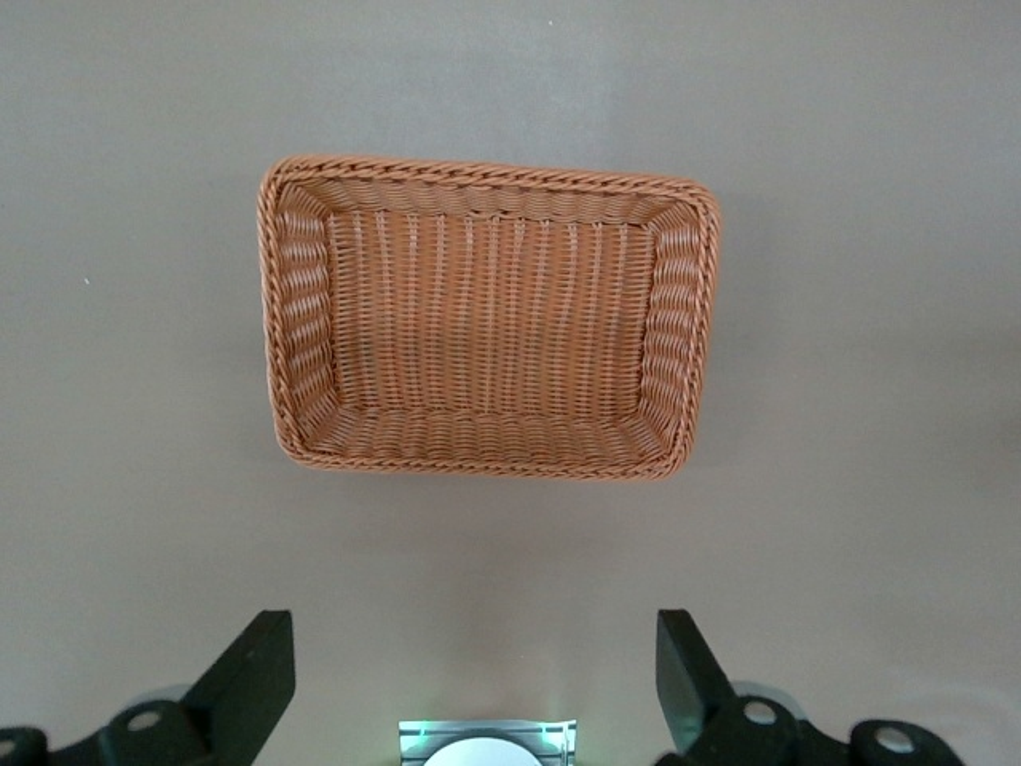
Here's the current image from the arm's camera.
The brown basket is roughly 23.7cm across.
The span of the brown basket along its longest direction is 34.0cm.
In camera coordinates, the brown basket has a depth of 53.4cm.
